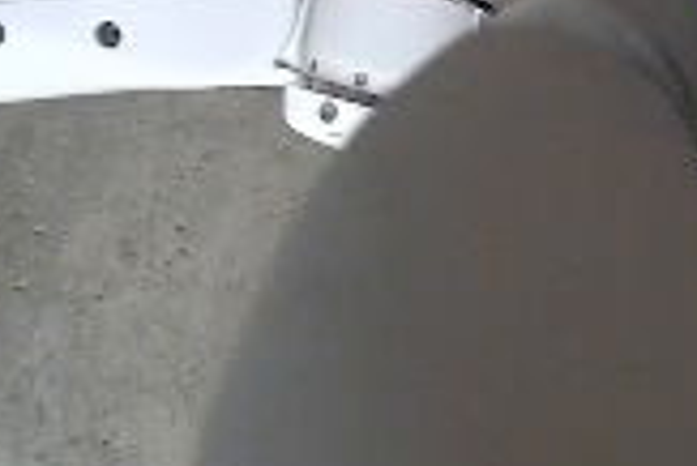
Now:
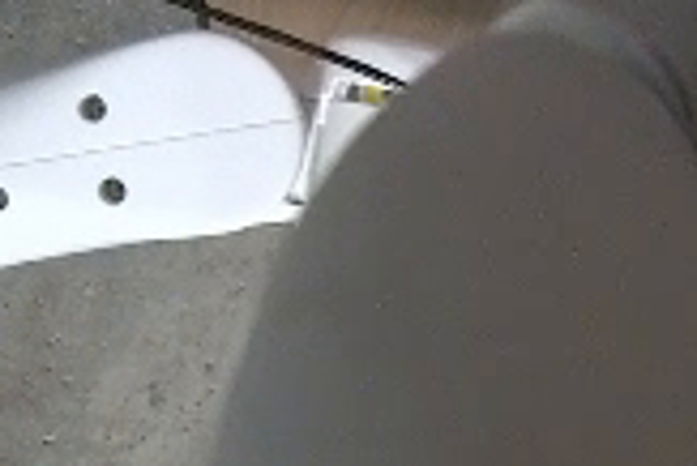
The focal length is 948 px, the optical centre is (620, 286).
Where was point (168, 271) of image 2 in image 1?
[142, 126]
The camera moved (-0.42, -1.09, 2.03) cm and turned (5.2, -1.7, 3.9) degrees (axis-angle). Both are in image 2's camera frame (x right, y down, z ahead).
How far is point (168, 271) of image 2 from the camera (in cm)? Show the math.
In image 1: (142, 126)
Lens distortion: small, but non-square pixels can throw off triangulation
Depth ~ 76.0 cm
